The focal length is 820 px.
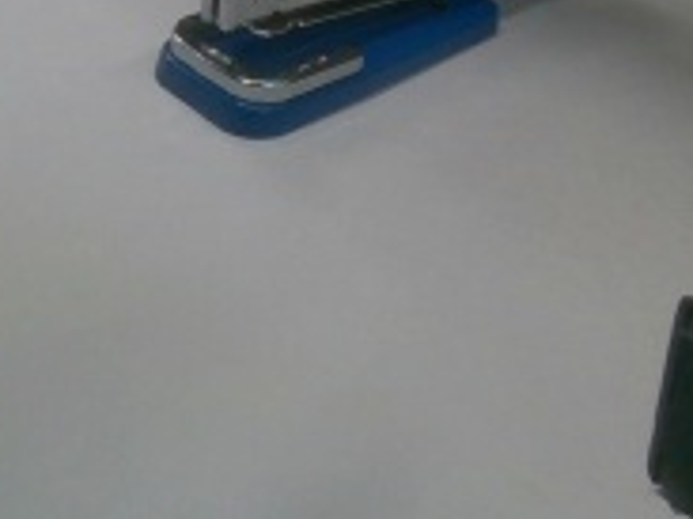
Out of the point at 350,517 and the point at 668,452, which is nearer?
the point at 668,452

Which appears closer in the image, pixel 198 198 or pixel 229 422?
pixel 229 422

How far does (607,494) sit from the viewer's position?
0.602 feet

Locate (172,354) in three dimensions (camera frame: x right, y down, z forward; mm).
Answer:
(-41, 22, 188)

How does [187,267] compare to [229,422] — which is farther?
[187,267]

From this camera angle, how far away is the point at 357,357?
0.198 metres

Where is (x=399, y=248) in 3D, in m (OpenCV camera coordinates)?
(0.013, -0.003, 0.230)

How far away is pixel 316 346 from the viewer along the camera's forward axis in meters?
0.198

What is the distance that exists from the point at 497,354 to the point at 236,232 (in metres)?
0.074

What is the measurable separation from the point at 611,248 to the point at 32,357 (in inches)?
6.35

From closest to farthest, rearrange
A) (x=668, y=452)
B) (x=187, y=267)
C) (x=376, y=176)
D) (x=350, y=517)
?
(x=668, y=452) < (x=350, y=517) < (x=187, y=267) < (x=376, y=176)

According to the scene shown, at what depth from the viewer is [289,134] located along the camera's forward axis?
0.863 ft

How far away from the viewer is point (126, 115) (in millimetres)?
256

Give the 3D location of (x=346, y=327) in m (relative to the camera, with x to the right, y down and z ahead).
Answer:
(-0.001, 0.017, 0.205)

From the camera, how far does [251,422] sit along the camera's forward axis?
0.178 metres

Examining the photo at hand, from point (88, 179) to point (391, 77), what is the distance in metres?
0.114

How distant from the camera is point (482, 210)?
0.822 ft

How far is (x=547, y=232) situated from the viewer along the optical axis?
0.812 feet

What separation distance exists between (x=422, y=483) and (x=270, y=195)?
0.098 m

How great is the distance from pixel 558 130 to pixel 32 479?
0.206 metres

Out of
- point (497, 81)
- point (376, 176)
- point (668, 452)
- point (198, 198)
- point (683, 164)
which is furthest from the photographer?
point (497, 81)

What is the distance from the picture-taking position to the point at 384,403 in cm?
18.9

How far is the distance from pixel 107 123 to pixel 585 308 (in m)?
0.149
